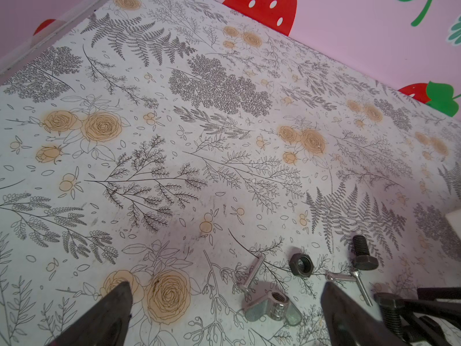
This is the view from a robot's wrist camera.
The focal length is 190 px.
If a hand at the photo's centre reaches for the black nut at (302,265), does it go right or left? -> right
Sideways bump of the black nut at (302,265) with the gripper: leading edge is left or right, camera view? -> right
